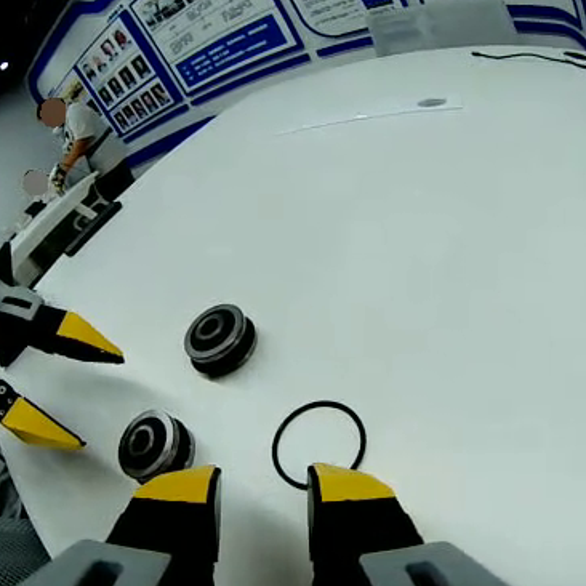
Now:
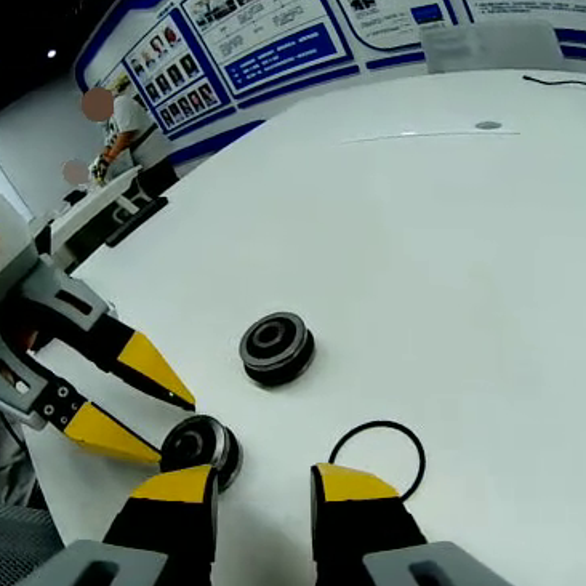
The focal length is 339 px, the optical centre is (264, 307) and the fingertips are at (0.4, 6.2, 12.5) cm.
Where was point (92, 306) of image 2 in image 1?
[32, 302]
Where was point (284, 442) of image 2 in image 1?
[231, 429]
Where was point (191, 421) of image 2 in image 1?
[143, 416]
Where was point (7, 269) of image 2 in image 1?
out of view
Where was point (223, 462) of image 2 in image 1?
[175, 452]
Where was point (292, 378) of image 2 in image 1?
[235, 367]
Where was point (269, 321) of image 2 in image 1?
[210, 314]
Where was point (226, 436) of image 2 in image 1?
[175, 427]
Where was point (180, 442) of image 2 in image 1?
[134, 438]
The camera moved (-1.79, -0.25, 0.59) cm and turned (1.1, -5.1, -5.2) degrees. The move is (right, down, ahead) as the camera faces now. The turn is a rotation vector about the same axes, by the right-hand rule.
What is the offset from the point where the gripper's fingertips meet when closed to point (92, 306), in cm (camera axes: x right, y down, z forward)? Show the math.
Match in image 1: (32, 302)
Lens distortion: too large to triangulate
Depth by eye ~ 17.1 cm
Right of the camera ~ -9.5 cm
Down from the camera ~ -0.1 cm
From the fingertips = (right, down, depth) - fingertips = (-9.5, -0.1, 17.1) - (0.4, 6.2, 12.5) = (-9.9, -6.3, 4.6) cm
Between the fingers? no
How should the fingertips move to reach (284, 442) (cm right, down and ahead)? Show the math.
Match in image 1: (231, 429)
Lens distortion: too large to triangulate
Depth by eye ~ 16.0 cm
Right of the camera ~ 1.0 cm
Down from the camera ~ 6.7 cm
From the fingertips = (right, down, depth) - fingertips = (1.0, 6.7, 16.0) - (0.4, 6.2, 12.5) = (0.6, 0.5, 3.5) cm
Between the fingers? no
